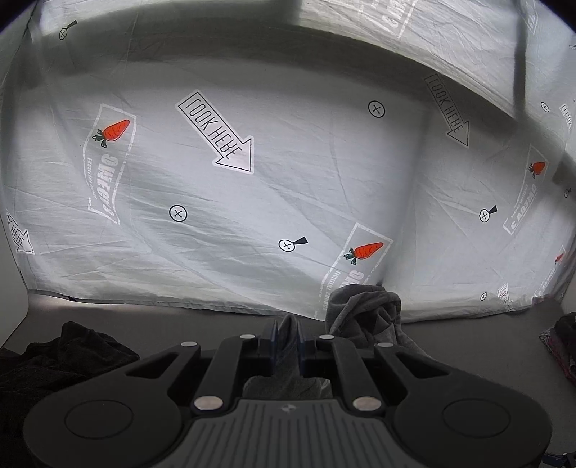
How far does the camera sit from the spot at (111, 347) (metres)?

0.318

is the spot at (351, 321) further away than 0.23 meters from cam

Yep

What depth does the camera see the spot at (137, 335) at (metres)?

0.392

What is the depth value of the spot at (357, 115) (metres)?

0.351

